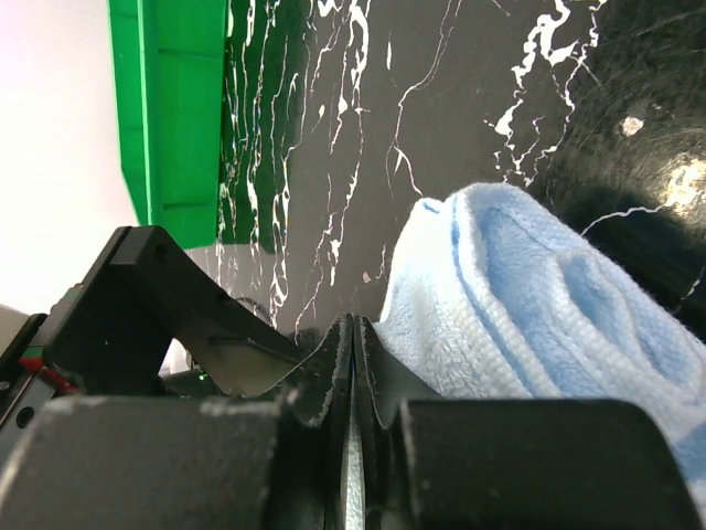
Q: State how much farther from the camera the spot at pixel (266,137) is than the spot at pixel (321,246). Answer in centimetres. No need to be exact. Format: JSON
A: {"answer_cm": 5}
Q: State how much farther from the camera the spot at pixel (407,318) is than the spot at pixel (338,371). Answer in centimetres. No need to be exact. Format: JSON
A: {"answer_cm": 3}
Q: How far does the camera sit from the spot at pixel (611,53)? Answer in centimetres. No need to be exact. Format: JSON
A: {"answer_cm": 10}
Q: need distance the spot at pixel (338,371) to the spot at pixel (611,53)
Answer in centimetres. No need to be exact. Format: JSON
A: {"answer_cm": 10}
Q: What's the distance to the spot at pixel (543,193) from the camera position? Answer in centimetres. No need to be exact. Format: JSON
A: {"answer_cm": 12}
